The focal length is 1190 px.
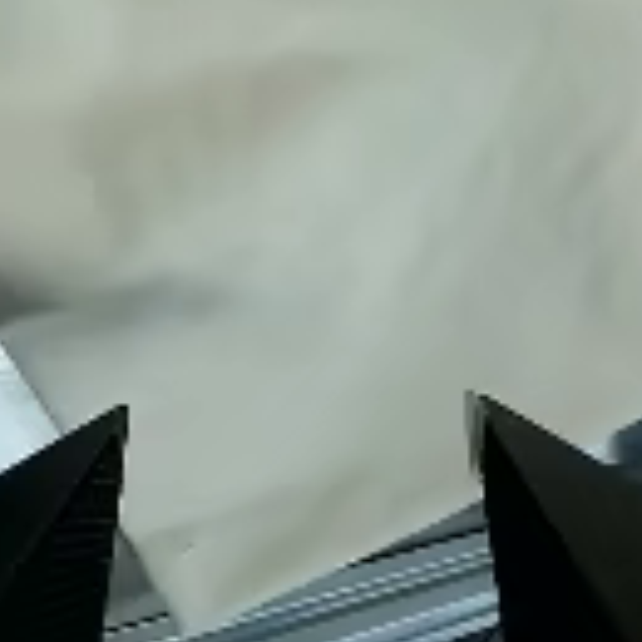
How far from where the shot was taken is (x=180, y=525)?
23.3 centimetres

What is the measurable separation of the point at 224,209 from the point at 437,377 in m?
0.089

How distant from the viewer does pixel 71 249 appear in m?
0.171

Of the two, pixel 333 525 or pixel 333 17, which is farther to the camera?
pixel 333 525

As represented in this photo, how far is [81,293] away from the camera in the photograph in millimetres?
179

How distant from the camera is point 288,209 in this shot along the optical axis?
19.2 cm

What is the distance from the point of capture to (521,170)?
0.737 feet

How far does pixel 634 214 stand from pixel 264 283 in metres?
0.092

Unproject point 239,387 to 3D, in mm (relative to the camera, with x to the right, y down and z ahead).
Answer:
(-15, 12, 219)

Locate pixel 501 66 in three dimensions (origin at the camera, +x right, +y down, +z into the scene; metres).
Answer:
(0.031, -0.043, 0.201)

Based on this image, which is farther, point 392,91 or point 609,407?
point 609,407

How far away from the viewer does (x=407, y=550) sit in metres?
0.324

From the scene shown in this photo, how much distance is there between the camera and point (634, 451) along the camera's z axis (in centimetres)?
36.7

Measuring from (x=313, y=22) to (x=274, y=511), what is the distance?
0.365 feet

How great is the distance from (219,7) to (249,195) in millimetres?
33

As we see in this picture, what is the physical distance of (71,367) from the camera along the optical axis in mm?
194

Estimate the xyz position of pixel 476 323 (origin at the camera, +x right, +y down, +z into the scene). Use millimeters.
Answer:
(33, 0, 251)

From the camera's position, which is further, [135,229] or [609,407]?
[609,407]

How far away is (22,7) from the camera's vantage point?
144 millimetres

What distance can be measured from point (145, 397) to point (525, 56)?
3.47 inches
